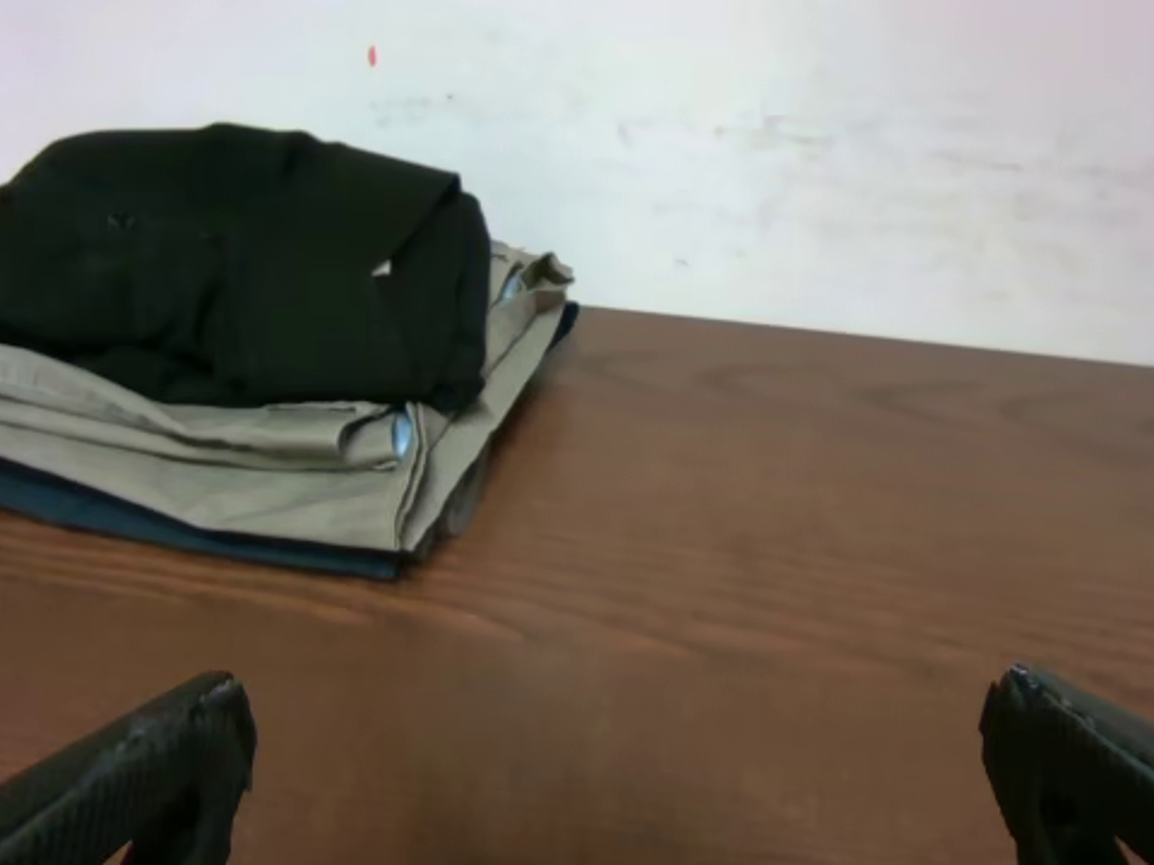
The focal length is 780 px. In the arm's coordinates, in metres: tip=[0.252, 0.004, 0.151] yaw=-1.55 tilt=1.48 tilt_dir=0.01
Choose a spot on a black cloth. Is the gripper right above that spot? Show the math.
Black cloth: pixel (239, 265)
Going straight down, the gripper lands: below the image
Offset right in the image ≈ -0.167 m
Offset up in the image ≈ 0.278 m
Image right, in the arm's axes = (cos(yaw), sin(yaw)) = (cos(-1.55), sin(-1.55)) = (0.021, -1.000)
Image up, in the arm's axes = (-sin(yaw), cos(yaw)) = (1.000, 0.021)
Move = offset right · image right + offset up · image up = -0.167 · (0.021, -1.000) + 0.278 · (1.000, 0.021) = (0.274, 0.173) m
Goal = tip + move = (0.252, 0.004) + (0.274, 0.173) = (0.526, 0.177) m
Length of the move = √(0.274² + 0.173²) = 0.324 m
Lined up (within 0.02 m)? 0.324 ≥ 0.02, so no
